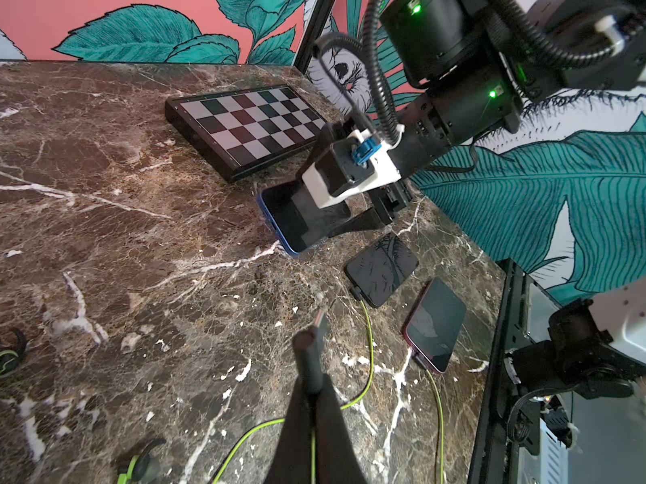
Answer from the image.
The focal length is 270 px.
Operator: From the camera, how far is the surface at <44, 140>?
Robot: Its depth is about 28.8 cm.
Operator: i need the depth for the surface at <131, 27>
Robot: Approximately 42.3 cm.
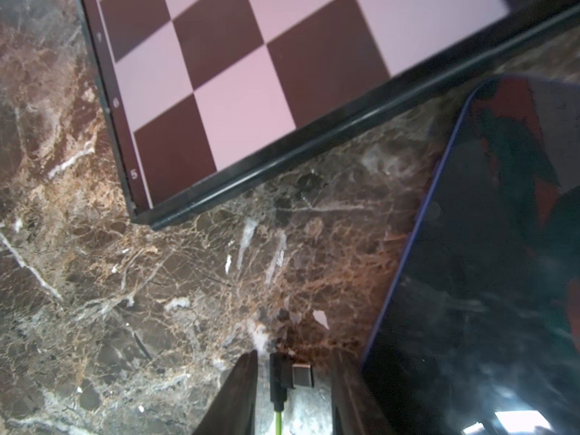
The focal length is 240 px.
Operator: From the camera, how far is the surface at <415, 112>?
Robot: Its depth is about 9.8 cm.
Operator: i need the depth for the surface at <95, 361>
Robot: Approximately 13.9 cm.
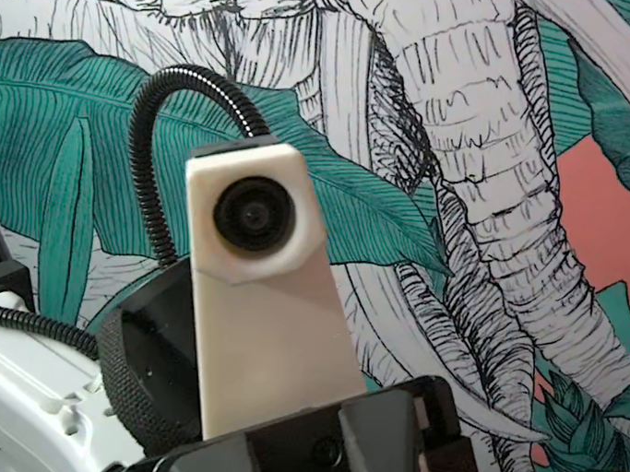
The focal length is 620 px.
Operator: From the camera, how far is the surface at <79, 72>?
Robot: Its depth is about 65.8 cm.
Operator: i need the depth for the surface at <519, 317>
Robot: Approximately 62.7 cm.
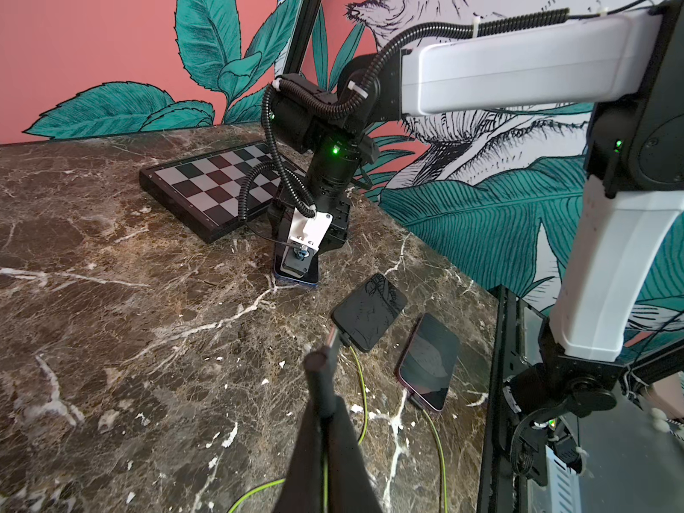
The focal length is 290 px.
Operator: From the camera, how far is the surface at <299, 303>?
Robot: Its depth is about 40.5 cm.
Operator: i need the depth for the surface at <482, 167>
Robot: Approximately 63.8 cm.
